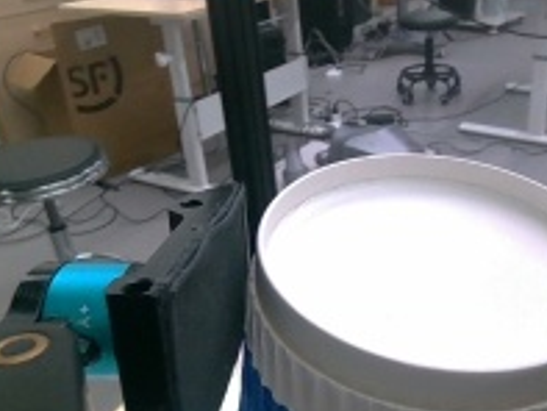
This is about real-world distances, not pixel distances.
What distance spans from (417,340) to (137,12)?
220.2 centimetres

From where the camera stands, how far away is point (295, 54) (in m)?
2.902

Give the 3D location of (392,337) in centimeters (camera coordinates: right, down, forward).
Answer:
(1.6, 1.8, 8.0)

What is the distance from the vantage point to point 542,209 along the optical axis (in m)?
0.106

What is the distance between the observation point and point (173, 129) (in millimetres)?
2869

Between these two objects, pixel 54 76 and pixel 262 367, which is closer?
pixel 262 367

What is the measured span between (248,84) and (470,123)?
71.99 inches

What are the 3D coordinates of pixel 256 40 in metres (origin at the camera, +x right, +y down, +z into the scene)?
(-0.031, -0.367, 1.372)

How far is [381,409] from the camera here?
0.074 meters

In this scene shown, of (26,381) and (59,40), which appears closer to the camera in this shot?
(26,381)

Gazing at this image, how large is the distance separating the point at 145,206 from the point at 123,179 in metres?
0.310

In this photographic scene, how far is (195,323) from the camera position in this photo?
8.0 centimetres

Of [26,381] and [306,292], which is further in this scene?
[306,292]

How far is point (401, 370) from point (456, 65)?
13.148 ft

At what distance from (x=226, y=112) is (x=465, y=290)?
139.5 centimetres

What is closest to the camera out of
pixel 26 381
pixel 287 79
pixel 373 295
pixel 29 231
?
pixel 26 381

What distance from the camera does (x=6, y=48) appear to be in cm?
269.9

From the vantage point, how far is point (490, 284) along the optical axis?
88 mm

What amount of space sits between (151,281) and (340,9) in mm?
4381

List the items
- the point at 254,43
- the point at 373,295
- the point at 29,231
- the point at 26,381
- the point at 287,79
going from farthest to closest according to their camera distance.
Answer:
the point at 287,79 > the point at 29,231 > the point at 254,43 > the point at 373,295 > the point at 26,381

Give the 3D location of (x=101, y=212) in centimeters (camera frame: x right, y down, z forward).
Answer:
(-64.4, 2.9, 245.4)

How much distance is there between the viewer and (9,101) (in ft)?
8.899

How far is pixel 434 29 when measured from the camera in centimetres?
317.4
